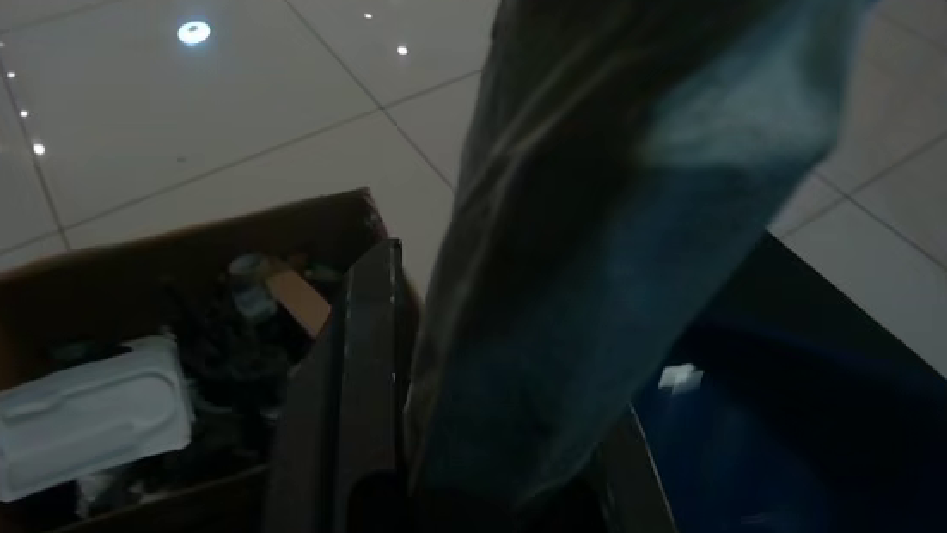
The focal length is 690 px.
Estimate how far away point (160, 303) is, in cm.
84.8
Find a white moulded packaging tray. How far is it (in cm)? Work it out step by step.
Pixel: (90, 411)
Opposite edges: (69, 368), (101, 470)
Size in pixels = sqrt((101 - 69)^2 + (470 - 368)^2) = 107 px
Physical size ≈ 11.0 cm
Depth = focal length * physical size / size in pixels = 690 * 11.0 / 107 = 70.9 cm
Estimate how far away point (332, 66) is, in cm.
123.1
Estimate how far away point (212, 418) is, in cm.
71.4
